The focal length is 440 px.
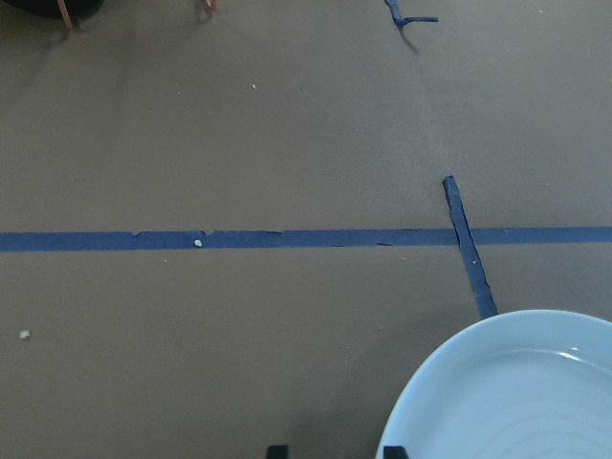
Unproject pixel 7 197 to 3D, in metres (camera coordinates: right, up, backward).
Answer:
(-0.139, 0.016, -0.206)

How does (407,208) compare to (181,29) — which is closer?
(407,208)

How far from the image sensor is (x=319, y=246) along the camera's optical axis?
8.69 inches

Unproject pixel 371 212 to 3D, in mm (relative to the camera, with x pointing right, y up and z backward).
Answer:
(35, 10, -237)

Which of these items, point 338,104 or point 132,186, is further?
point 338,104

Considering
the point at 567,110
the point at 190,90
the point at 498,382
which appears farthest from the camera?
the point at 567,110

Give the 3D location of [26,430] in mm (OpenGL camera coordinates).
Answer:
(-102, -72, -161)

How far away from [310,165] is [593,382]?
17.0cm

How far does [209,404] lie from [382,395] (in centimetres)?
7.2

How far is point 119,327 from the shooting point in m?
0.18

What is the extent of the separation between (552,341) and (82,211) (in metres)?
0.22

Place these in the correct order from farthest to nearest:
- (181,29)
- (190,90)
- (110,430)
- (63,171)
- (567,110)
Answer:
(567,110)
(181,29)
(190,90)
(63,171)
(110,430)

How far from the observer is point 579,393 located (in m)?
0.20

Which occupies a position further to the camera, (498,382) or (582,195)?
(582,195)

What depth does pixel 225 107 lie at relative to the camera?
0.840 ft

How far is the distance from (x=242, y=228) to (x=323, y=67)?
5.24 inches

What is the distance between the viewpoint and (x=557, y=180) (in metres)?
0.27

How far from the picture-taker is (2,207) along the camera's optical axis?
0.666ft

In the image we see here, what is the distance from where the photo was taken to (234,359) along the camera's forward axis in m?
0.19

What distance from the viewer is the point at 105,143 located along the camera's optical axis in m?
0.23

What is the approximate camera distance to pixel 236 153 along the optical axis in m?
0.24

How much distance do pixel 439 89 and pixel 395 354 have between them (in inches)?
7.33

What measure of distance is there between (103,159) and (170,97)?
0.06 meters
